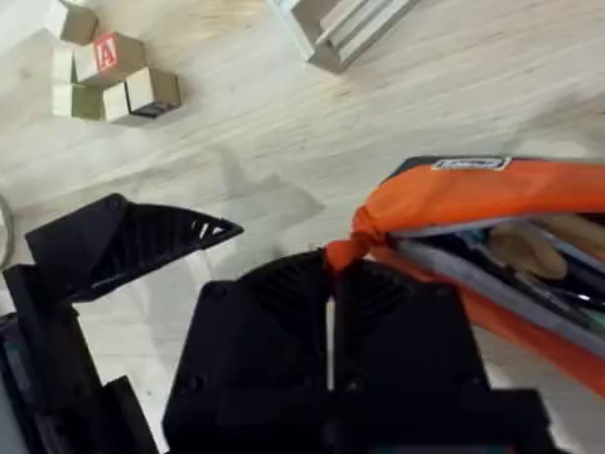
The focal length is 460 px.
Operator: Find the distance between the bag near (547, 201) and the camera. (in inches)
Robot: The depth is 7.3 inches.
Operator: Estimate how far from the lens point (42, 218) is. (in inches)
Robot: Approximately 21.2 inches.
Operator: Can you tell how far point (29, 125) is from the camera? (in inches)
Robot: 21.3 inches.
Operator: What's farther from the viewpoint: point (149, 114) or point (527, 213)?
Robot: Point (149, 114), I'd say.
